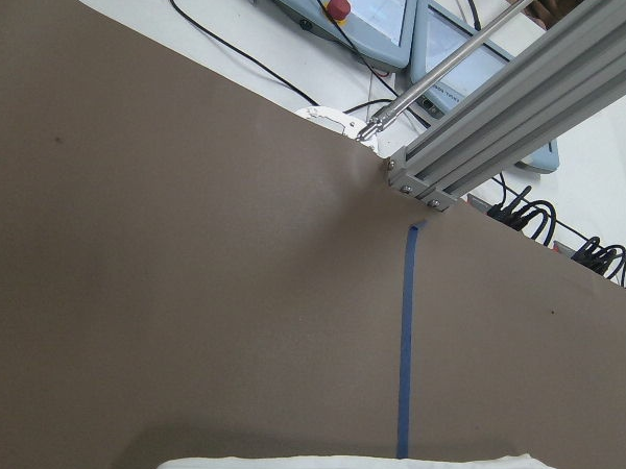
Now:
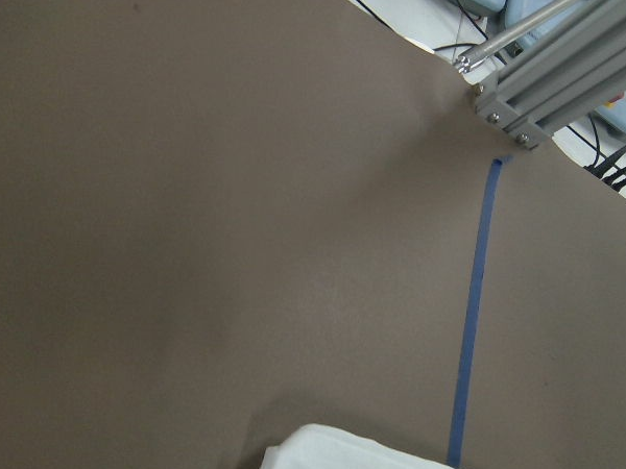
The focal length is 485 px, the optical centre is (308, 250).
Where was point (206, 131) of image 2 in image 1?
[138, 251]
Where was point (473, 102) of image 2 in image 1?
[386, 176]
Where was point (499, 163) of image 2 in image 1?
[415, 229]
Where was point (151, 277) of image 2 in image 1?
[99, 409]
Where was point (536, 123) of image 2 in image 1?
[444, 190]
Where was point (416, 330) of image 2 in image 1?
[356, 406]
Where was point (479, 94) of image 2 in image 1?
[391, 169]
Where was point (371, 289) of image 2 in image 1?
[311, 375]
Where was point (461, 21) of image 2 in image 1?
[371, 79]
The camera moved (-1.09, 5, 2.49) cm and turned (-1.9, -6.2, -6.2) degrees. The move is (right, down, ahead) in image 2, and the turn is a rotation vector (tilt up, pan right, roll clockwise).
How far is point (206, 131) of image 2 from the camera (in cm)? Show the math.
Same point in image 1: (138, 251)
Lens distortion: small
With the camera's turn undone = (138, 251) rotated by (1.9, 6.2, 6.2) degrees = (196, 220)
Shift in y = 220 − 131 = 89 px
Pixels from centre = 220 − 250 = -30 px
Depth = (focal length × move down − pixels from centre × move ahead) / shift = (485 × 5 − (-30) × 2.49) / 89 = (2425 − (-74.7)) / 89 = 2499.7 / 89 = 28.1 cm
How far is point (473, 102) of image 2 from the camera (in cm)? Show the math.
Same point in image 1: (386, 176)
Lens distortion: small
With the camera's turn undone = (386, 176) rotated by (1.9, 6.2, 6.2) degrees = (450, 169)
Shift in y = 169 − 102 = 67 px
Pixels from centre = 169 − 250 = -81 px
Depth = (focal length × move down − pixels from centre × move ahead) / shift = (485 × 5 − (-81) × 2.49) / 67 = (2425 − (-201.69)) / 67 = 2626.69 / 67 = 39.2 cm
